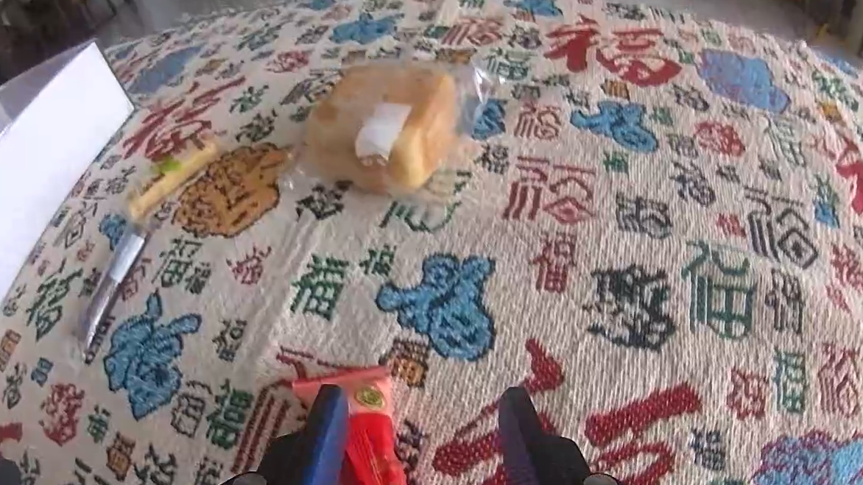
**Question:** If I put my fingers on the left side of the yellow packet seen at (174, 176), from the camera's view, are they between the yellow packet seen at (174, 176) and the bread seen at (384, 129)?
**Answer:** No

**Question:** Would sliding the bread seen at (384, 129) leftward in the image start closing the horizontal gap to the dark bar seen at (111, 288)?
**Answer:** Yes

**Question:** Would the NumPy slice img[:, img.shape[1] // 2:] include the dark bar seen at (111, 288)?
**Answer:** No

